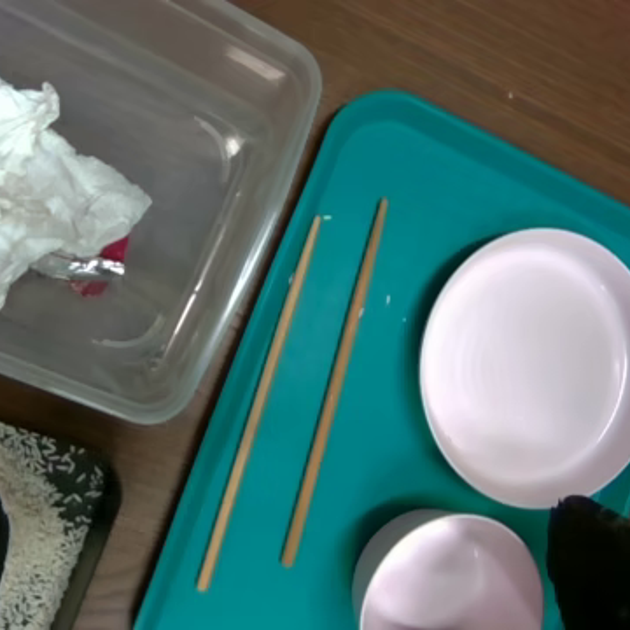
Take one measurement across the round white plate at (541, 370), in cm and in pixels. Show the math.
Physical span: about 18.6 cm
Edges: (540, 230), (540, 506)
Apparent span = 506 - 230 = 276 px
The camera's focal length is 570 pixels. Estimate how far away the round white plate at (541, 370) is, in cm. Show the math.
Distance = focal length * physical span / apparent span = 570 * 18.6 / 276 = 38.4 cm
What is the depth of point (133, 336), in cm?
33.6
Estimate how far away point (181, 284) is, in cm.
34.3
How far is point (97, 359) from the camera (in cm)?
33.0
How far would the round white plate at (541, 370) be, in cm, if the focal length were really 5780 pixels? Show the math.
Distance = focal length * physical span / apparent span = 5780 * 18.6 / 276 = 389.5 cm
